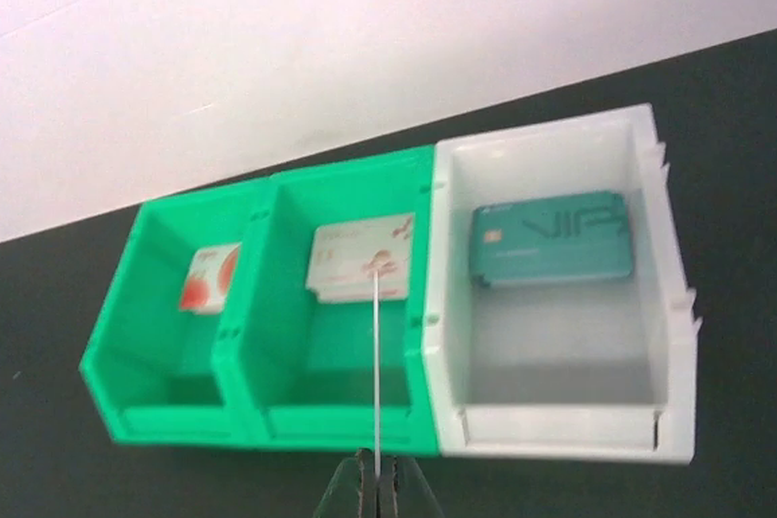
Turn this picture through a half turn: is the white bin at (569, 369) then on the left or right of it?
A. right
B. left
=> B. left
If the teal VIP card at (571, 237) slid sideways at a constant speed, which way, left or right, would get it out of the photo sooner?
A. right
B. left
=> A. right
